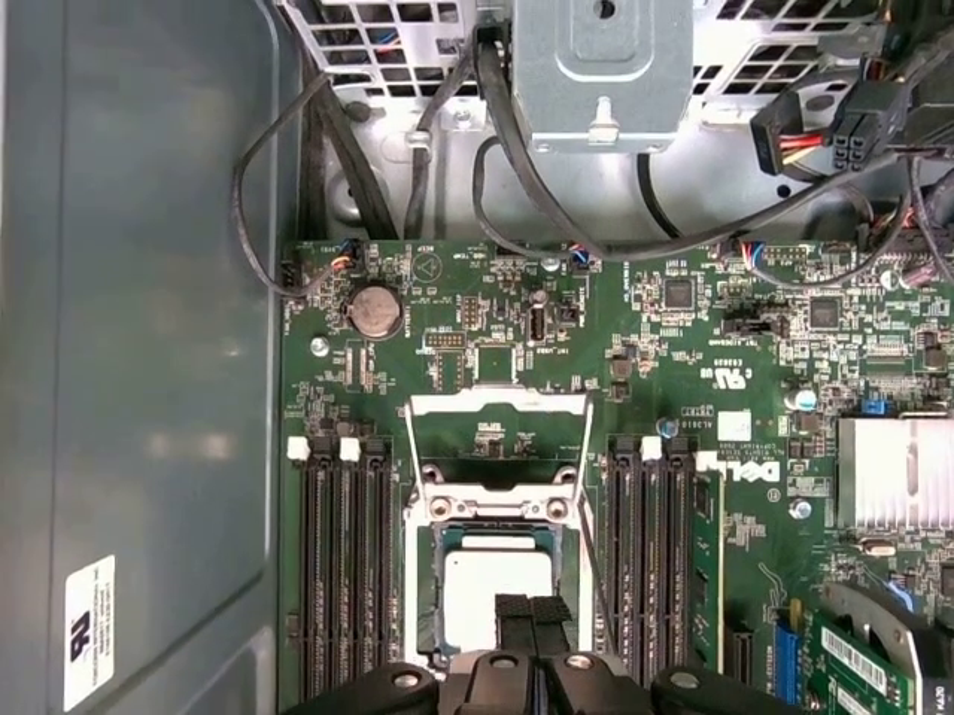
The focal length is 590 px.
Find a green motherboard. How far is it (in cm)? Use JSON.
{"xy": [702, 373], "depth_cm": 23.6}
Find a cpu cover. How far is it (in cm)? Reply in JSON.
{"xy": [495, 404], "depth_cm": 23.5}
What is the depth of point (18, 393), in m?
0.114
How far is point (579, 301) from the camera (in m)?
0.240
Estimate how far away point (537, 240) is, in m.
0.241
